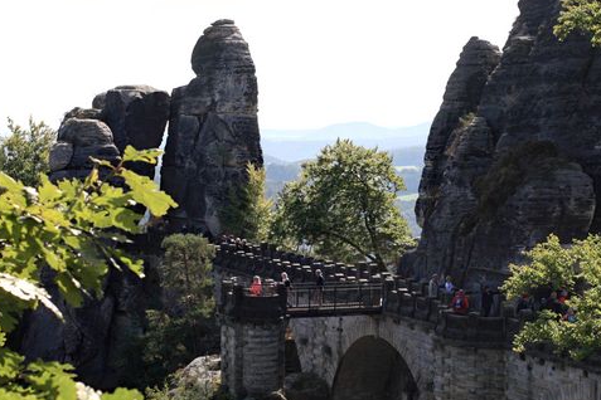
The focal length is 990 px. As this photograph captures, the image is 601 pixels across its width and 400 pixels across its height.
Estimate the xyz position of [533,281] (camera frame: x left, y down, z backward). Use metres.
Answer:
(-5.29, 1.85, -22.32)

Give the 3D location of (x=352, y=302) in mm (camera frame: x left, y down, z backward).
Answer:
(-1900, 3766, -36223)

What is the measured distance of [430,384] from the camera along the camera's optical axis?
103ft

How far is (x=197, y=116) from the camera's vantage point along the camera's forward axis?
6291 centimetres

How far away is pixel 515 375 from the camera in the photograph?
2829cm

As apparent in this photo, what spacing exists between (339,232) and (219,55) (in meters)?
15.6

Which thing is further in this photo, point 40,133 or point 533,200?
point 40,133

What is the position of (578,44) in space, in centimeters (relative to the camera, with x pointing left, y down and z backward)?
(-1158, -646, -4107)

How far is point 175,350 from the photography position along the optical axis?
151 ft

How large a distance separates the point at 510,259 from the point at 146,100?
3215 centimetres

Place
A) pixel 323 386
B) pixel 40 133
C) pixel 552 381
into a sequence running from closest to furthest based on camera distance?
pixel 552 381 < pixel 323 386 < pixel 40 133

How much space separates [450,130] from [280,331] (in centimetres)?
1807

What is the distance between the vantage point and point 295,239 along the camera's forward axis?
5506cm

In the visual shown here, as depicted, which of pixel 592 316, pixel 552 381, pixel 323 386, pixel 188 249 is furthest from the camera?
pixel 188 249

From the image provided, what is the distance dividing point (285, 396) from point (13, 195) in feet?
109

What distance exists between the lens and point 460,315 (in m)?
29.3

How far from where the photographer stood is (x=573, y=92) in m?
40.3

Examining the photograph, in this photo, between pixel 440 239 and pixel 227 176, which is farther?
pixel 227 176

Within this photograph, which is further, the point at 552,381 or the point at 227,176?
the point at 227,176

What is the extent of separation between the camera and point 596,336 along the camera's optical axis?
14.8m

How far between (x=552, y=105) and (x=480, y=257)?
23.2 feet

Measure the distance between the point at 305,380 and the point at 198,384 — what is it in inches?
162

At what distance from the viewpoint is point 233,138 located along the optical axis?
6221 centimetres
